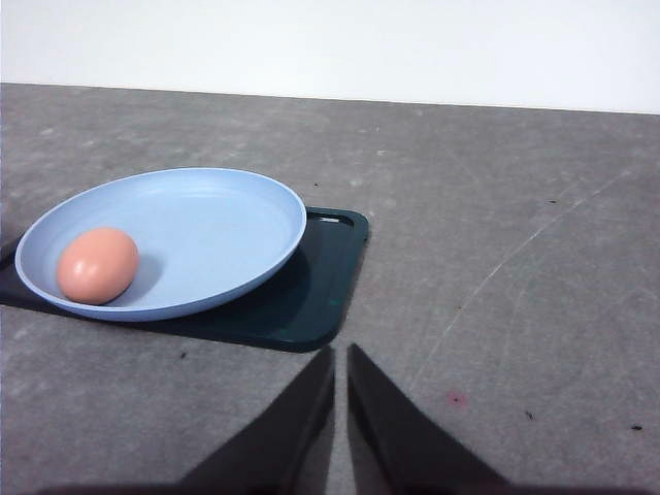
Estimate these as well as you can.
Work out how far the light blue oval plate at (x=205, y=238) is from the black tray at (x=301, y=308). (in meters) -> 0.113 m
